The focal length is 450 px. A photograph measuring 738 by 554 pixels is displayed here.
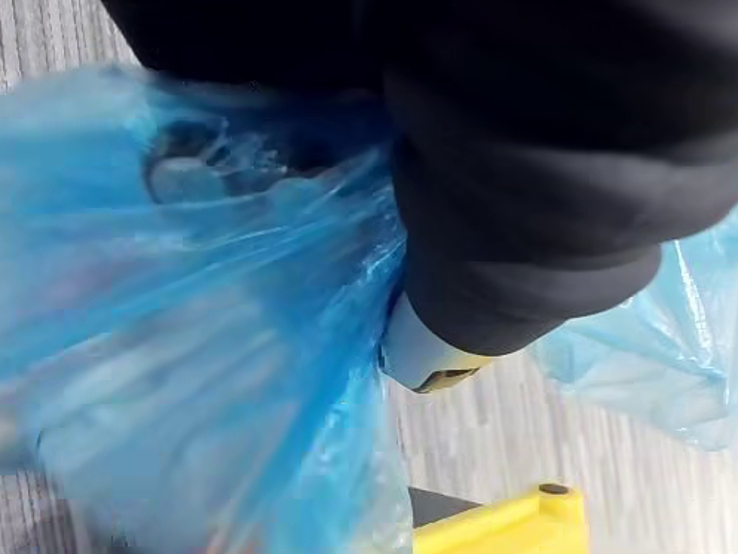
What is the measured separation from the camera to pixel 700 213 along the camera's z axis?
0.065 m

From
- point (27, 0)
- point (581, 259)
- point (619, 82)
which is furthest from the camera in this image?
point (27, 0)

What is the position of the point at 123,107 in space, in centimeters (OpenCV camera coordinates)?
(-6.8, -4.7, 13.5)

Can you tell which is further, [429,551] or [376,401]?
[429,551]

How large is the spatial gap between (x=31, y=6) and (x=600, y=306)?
29.31 inches

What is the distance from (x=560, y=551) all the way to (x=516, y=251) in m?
0.350

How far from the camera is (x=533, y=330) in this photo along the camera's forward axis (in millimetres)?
85

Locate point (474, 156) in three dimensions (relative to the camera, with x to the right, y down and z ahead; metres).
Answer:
(0.015, -0.017, 0.065)

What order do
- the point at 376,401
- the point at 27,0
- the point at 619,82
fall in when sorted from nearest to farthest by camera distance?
the point at 619,82, the point at 376,401, the point at 27,0

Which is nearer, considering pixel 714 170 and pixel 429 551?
pixel 714 170

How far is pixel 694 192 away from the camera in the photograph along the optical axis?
0.063 meters

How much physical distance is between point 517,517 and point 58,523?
52.8 cm

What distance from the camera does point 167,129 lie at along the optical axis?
0.428 feet

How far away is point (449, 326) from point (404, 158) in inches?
1.29

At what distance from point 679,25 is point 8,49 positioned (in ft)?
2.368

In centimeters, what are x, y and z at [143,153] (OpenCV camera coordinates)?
(-6.3, -3.4, 13.4)

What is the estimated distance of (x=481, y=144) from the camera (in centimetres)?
6.3

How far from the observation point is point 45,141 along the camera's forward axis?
146mm

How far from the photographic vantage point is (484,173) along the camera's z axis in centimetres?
6.6

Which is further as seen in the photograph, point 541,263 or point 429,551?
point 429,551

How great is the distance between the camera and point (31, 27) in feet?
1.898

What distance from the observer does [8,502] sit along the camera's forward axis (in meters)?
0.512

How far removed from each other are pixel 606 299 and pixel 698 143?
0.093ft
